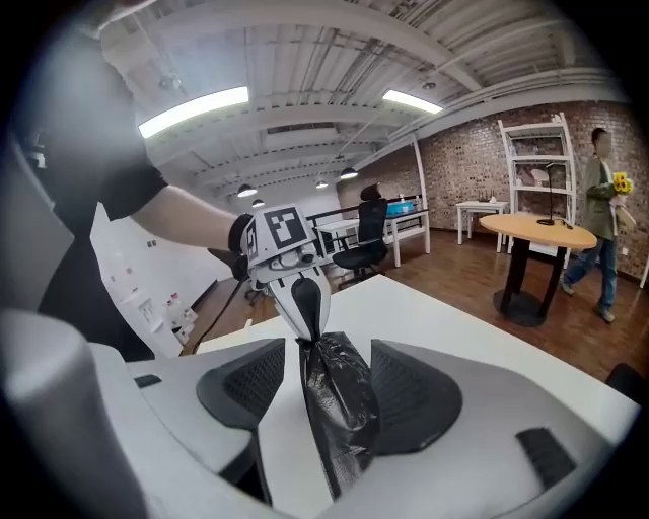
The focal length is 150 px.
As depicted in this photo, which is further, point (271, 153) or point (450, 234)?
point (271, 153)

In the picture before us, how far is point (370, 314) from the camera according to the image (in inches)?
13.74

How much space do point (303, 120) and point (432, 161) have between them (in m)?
3.079

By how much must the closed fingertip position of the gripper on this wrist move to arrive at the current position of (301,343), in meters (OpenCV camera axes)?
(-0.031, 0.069, 0.105)

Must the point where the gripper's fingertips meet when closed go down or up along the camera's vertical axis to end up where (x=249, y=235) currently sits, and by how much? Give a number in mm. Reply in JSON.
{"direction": "up", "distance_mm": 92}

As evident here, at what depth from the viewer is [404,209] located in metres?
2.277

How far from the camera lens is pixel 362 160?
16.380 feet

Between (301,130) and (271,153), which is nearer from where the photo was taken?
(301,130)

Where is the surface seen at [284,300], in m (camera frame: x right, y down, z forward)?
(-0.059, 0.054, 0.204)

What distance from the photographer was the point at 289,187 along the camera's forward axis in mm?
5784

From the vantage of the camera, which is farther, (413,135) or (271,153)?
(271,153)

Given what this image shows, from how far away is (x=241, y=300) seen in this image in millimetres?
2354

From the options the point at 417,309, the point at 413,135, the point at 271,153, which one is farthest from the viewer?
the point at 271,153

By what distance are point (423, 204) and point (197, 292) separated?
19.199ft

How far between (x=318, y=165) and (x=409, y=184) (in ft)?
11.675

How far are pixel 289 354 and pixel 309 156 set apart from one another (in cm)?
482.2

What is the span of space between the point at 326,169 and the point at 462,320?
22.066 feet

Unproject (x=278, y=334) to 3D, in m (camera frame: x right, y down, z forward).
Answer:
(-0.121, 0.181, 0.351)

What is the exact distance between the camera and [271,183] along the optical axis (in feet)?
18.363

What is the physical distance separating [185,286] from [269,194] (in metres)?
4.663

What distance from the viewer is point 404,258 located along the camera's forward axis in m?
2.496

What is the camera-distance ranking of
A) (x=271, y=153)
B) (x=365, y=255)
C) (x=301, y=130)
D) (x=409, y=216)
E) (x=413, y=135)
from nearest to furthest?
(x=365, y=255)
(x=409, y=216)
(x=301, y=130)
(x=413, y=135)
(x=271, y=153)

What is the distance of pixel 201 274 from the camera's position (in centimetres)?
302.2

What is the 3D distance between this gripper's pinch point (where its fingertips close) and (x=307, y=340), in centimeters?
12.0

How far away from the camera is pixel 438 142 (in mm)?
2507

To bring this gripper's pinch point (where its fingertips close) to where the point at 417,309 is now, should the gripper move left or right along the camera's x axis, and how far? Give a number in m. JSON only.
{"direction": "right", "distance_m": 0.218}

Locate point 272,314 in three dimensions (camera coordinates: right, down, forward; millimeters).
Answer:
(-687, 667, 1799)
